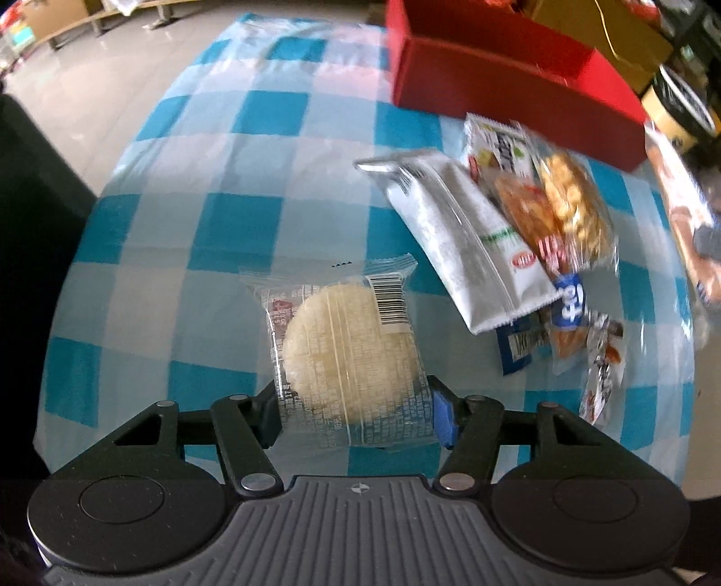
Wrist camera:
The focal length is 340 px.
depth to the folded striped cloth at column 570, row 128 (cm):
Not found
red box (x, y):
column 496, row 86
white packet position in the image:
column 464, row 244
